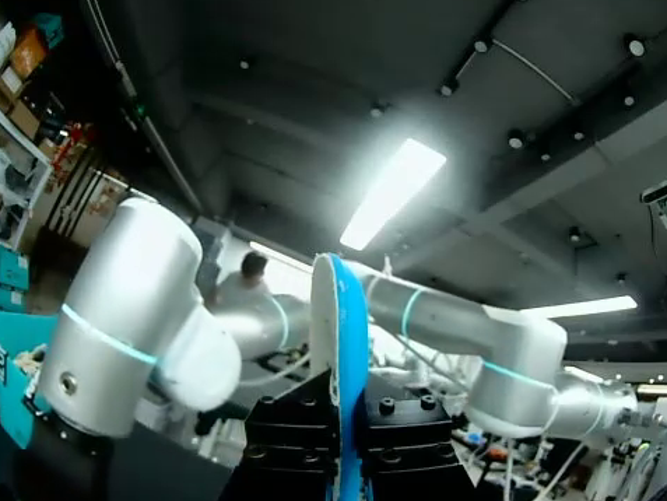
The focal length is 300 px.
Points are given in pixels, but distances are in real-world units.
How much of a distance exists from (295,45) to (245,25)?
0.52 m

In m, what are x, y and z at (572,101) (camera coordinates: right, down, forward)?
(1.726, -1.142, 1.432)

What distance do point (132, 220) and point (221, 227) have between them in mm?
5862

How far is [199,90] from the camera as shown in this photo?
294.0cm

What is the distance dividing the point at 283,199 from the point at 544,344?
15.906 feet

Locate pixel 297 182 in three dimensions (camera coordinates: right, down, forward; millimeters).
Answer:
(-532, -990, 4229)

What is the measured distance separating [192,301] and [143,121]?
13.520ft

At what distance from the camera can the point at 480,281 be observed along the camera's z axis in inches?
189.59

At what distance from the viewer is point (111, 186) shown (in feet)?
11.78

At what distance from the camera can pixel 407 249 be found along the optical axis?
4625 millimetres

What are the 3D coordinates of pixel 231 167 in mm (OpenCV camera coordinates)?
(-1678, -1376, 4540)

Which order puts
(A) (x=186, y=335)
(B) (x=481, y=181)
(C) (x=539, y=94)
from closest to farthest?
(A) (x=186, y=335)
(C) (x=539, y=94)
(B) (x=481, y=181)

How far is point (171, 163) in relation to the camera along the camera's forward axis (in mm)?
3869

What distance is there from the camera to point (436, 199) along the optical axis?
3.31m

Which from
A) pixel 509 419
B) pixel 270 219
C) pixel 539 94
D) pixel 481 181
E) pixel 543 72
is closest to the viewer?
pixel 509 419

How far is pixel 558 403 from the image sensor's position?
306 millimetres

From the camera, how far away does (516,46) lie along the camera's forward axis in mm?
1333

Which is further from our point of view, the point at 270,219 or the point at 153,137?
the point at 270,219

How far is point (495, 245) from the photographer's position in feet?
11.81

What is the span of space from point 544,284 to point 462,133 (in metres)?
3.14

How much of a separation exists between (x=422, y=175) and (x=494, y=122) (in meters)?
0.91

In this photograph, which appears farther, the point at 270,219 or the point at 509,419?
the point at 270,219

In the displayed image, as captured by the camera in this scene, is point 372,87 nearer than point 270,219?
Yes
